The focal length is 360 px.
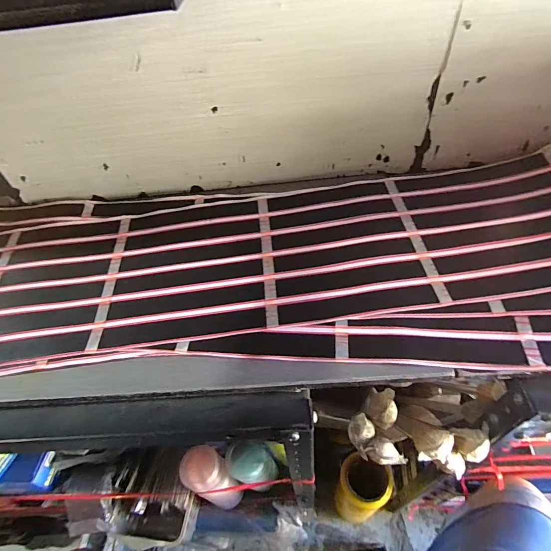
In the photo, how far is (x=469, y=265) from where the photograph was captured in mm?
399

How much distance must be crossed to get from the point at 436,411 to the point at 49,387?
22.79 inches

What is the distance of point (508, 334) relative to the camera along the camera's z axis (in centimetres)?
35.7

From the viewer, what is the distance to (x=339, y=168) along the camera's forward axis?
0.520 m

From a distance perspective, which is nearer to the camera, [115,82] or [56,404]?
[56,404]

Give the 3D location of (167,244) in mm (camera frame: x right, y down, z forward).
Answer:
(-145, -42, 480)

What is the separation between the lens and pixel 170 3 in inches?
10.15

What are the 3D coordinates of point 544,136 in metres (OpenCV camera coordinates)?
(0.365, -0.189, 0.486)

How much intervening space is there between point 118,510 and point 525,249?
705 mm

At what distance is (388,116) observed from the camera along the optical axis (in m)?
0.462

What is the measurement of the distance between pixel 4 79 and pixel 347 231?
17.82 inches

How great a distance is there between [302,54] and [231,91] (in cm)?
9.3

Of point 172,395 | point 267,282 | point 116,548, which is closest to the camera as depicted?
point 172,395

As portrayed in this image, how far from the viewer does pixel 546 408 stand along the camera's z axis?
1.117 feet

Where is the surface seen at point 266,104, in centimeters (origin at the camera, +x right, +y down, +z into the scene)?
(-1.2, -21.3, 44.6)

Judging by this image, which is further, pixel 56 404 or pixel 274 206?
pixel 274 206

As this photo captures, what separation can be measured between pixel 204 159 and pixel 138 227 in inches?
5.22

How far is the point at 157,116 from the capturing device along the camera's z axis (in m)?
0.462

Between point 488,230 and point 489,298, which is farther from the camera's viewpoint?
point 488,230

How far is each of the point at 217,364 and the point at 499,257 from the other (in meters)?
0.331

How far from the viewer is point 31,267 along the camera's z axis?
0.493m

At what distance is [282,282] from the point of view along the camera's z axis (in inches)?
16.29

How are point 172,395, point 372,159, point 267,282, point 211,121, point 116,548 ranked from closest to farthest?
point 172,395 → point 267,282 → point 211,121 → point 372,159 → point 116,548
